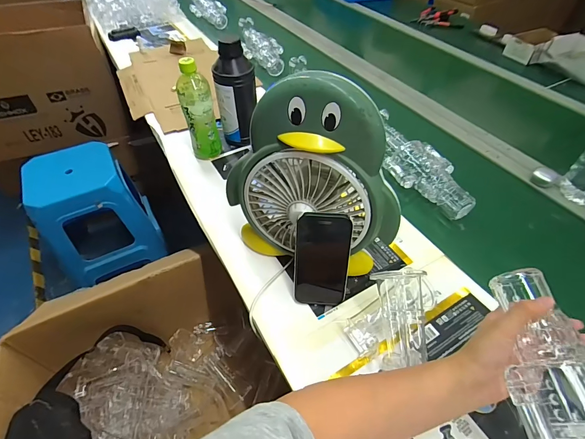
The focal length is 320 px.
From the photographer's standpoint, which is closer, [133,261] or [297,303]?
[297,303]

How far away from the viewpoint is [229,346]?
0.845 meters

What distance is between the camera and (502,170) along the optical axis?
712mm

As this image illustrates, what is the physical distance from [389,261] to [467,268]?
0.419 m

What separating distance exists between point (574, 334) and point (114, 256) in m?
1.340

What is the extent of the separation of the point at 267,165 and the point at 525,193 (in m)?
0.599

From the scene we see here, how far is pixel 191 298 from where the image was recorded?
0.778m

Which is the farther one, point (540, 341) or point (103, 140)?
point (103, 140)

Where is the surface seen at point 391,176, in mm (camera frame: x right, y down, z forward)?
(205, -89, 665)

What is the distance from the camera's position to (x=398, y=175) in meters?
0.667

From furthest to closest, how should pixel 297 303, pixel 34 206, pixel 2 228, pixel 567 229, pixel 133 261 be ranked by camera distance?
pixel 2 228
pixel 133 261
pixel 34 206
pixel 567 229
pixel 297 303

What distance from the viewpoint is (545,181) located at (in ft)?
2.211

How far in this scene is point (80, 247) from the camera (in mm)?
1518

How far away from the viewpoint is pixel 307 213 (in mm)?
437

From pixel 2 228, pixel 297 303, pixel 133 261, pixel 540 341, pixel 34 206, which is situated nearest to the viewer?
pixel 540 341

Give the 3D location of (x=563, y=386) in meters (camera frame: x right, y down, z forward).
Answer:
(0.279, 0.172, 0.328)

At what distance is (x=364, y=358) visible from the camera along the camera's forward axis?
0.437 m

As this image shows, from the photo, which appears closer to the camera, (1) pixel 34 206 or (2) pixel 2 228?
(1) pixel 34 206

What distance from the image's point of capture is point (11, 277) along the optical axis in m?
1.436

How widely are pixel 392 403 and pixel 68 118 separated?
56.52 inches

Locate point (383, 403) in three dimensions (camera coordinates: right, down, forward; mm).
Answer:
(99, 200, 345)

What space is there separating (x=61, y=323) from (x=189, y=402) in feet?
1.106

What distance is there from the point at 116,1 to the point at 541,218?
152.9 cm
